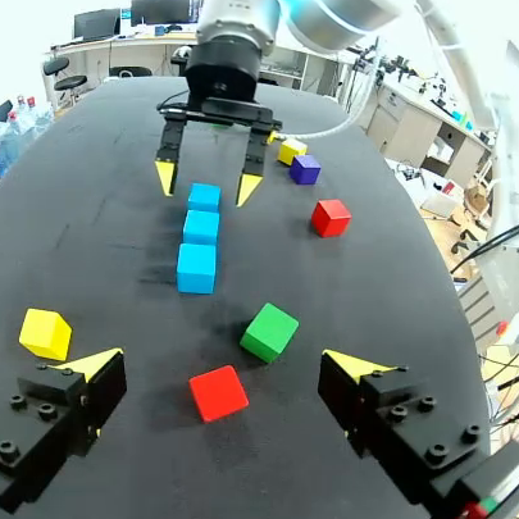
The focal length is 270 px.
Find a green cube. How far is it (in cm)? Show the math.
Location: (269, 331)
Endpoints: (250, 322), (288, 345)
Span in the image = √((288 - 250)² + (345 - 322)²) = 44 px
True span ≈ 3.2 cm
Depth = focal length · true span / span in the image = 270 · 3.2 / 44 = 19.6 cm
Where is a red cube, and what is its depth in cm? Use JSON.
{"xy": [218, 391], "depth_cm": 15.5}
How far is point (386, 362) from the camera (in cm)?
20.1
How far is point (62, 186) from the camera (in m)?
0.306
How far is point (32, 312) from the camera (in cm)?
16.9
